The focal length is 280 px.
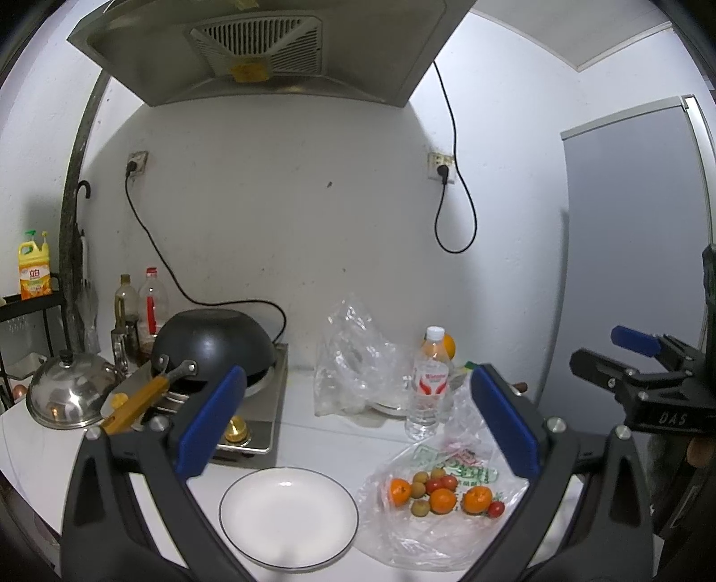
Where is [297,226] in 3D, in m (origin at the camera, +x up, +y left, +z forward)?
(0.173, 0.161, 0.735)

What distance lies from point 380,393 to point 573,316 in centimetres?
60.0

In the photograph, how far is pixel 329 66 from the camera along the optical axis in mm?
591

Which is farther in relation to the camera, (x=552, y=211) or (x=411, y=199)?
(x=552, y=211)

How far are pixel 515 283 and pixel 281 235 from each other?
784 mm

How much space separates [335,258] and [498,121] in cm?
78.2

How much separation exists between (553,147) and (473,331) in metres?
0.854

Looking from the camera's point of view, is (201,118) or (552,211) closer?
(201,118)

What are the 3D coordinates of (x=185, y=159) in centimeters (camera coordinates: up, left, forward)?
(40.3, 52.7, 66.0)

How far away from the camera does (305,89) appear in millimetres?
663

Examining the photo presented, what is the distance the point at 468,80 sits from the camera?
2.398 feet

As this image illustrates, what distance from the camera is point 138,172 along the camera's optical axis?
0.632 meters

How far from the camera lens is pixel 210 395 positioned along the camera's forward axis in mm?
83

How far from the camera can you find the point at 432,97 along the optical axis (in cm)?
72.8

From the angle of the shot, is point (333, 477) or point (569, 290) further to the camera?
point (569, 290)

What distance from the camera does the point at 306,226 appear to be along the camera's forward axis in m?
0.738

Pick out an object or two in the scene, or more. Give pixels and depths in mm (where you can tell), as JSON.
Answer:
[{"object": "steel lid", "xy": [67, 393]}, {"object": "water bottle", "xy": [428, 385]}, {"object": "empty white plate", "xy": [289, 519], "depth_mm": 257}, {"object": "upturned black wok", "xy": [214, 350], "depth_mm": 472}, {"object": "flattened clear plastic bag", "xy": [429, 532]}, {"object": "larger orange", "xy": [449, 346]}]

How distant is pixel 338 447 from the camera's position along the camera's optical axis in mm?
445
